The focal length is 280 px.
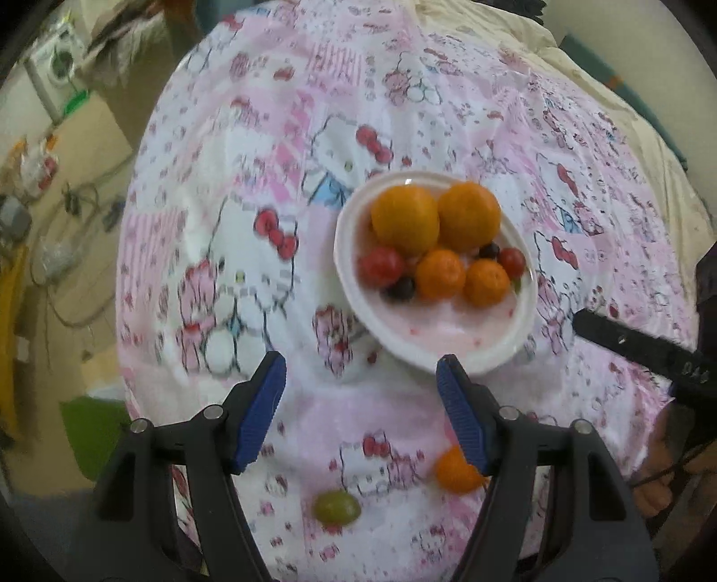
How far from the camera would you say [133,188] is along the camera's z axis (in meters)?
0.198

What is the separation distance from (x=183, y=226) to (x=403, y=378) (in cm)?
22.2

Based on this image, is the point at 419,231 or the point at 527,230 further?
the point at 527,230

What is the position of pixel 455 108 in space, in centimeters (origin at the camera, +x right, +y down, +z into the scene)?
(14.4, -26.8, 33.2)

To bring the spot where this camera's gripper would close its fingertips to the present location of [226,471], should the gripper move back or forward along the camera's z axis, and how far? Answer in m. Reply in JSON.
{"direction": "back", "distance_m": 0.077}

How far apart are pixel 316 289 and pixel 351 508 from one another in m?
0.162

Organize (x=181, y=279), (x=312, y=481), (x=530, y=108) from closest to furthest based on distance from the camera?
(x=312, y=481), (x=181, y=279), (x=530, y=108)

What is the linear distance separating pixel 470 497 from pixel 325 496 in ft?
0.404

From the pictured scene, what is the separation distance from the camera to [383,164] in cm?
26.7

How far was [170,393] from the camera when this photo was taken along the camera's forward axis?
15.7 centimetres

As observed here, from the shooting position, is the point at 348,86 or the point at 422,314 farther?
the point at 348,86

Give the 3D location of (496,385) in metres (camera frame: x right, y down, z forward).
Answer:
(0.122, 0.087, 0.214)

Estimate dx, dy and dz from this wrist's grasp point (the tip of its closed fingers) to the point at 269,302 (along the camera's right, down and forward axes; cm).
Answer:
(-6.3, -2.4, 5.7)

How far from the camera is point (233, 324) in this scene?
0.174 meters

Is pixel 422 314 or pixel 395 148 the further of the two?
pixel 395 148

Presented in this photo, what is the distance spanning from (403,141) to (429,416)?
278mm

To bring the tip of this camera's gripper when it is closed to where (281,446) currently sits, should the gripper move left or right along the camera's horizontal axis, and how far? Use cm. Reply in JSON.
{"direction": "left", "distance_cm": 5.3}

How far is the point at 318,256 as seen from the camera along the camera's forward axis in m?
0.214

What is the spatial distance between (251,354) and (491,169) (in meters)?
0.331

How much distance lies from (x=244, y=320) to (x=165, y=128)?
0.793 ft

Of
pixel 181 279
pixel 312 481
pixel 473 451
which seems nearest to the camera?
pixel 473 451

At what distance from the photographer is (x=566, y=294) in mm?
243

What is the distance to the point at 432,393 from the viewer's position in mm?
204

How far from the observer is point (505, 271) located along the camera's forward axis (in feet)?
0.727

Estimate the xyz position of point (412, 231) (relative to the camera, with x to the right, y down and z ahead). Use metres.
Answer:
(0.039, -0.042, 0.202)

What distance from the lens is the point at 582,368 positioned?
0.226 metres

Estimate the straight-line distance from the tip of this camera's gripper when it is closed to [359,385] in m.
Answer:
0.076
